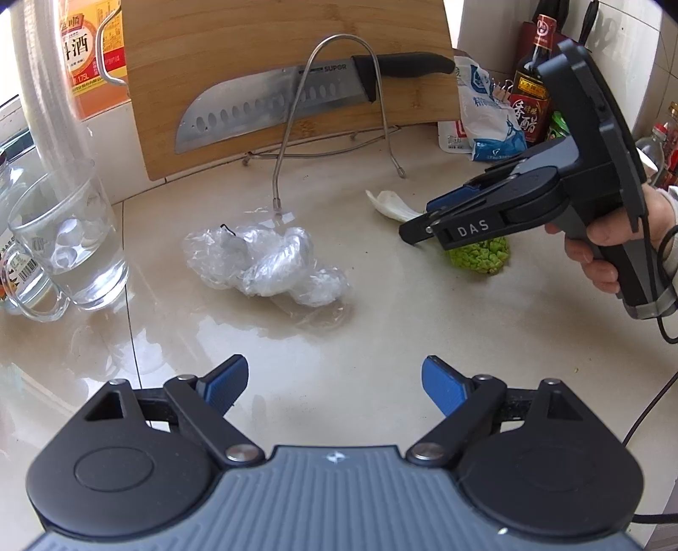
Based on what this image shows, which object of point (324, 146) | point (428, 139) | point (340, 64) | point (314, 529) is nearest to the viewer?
point (314, 529)

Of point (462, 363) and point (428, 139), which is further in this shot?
point (428, 139)

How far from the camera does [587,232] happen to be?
14.0cm

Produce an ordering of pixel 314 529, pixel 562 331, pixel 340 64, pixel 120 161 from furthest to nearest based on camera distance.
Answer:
pixel 120 161 > pixel 340 64 > pixel 562 331 > pixel 314 529

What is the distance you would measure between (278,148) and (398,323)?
0.880 ft

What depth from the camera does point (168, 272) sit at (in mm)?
227

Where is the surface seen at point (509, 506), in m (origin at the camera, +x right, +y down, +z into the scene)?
(0.031, 0.039, 0.039)

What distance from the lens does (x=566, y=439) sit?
5.3 cm

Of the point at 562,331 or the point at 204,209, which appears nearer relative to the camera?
the point at 562,331

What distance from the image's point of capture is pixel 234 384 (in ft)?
0.402

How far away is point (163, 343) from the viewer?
18.7 centimetres

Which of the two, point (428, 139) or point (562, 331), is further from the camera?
point (428, 139)

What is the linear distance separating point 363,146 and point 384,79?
0.110m

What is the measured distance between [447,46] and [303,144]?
0.731 feet

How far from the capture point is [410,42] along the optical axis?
0.262m

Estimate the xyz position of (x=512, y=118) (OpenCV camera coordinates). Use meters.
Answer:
(0.264, -0.249, 0.369)

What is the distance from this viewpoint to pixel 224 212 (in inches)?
10.85

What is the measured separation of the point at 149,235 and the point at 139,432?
0.246 m

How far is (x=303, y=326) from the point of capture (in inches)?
7.96

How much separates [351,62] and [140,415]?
11.80 inches

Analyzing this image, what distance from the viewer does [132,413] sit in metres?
0.069

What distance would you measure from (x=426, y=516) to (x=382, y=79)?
331 millimetres

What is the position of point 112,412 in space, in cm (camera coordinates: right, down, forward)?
(-7.0, 4.0, 7.5)
